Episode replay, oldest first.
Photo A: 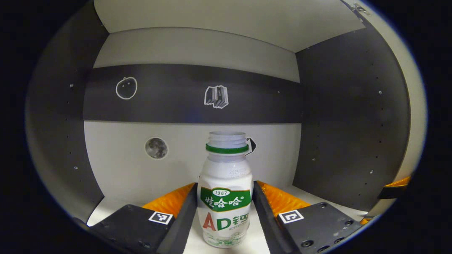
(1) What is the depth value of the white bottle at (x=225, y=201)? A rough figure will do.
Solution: 101 mm
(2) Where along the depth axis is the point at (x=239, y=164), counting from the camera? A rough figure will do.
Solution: 110 mm
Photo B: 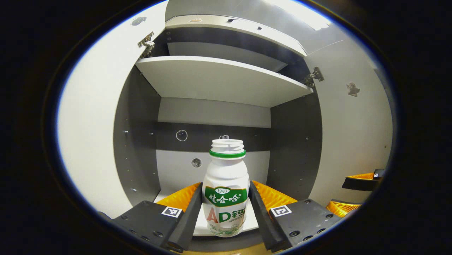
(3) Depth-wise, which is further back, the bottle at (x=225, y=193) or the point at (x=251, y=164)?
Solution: The point at (x=251, y=164)
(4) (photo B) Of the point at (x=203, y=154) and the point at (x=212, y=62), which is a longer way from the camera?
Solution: The point at (x=203, y=154)
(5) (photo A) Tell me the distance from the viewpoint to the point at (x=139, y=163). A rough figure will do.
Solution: 193 mm
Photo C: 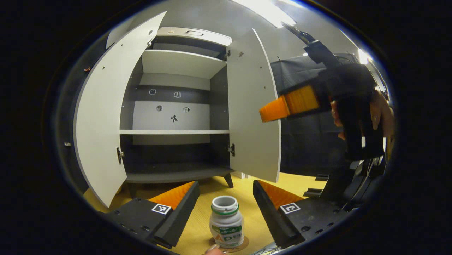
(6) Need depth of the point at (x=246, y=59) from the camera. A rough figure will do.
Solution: 409 mm
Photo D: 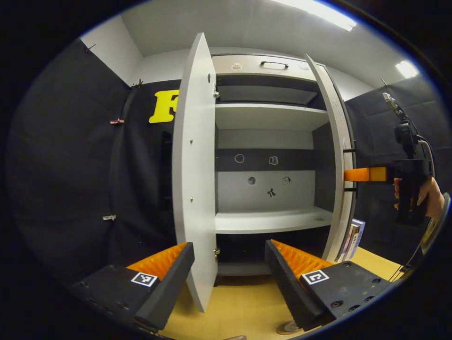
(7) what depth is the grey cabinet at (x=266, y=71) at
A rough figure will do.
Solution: 485 mm
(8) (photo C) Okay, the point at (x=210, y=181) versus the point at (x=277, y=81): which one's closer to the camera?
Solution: The point at (x=210, y=181)
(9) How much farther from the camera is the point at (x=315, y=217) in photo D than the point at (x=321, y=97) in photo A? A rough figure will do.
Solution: 240 mm
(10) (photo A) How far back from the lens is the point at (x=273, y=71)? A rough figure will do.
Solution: 267 mm
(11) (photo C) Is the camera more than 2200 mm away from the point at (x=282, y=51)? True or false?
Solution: False
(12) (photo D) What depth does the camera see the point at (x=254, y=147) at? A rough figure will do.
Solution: 726 mm
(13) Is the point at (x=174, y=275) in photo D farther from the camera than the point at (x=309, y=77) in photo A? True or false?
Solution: False
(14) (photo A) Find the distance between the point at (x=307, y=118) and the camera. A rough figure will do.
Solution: 293 mm
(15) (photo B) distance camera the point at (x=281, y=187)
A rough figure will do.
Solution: 376 mm
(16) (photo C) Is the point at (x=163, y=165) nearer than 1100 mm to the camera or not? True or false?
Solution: True
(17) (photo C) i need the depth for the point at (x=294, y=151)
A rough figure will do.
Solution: 1033 mm
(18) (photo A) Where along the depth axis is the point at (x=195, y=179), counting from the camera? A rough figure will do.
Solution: 225 mm
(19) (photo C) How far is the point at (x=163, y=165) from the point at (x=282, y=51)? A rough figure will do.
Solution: 1934 mm
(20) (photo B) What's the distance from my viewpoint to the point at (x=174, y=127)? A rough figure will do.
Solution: 394 mm
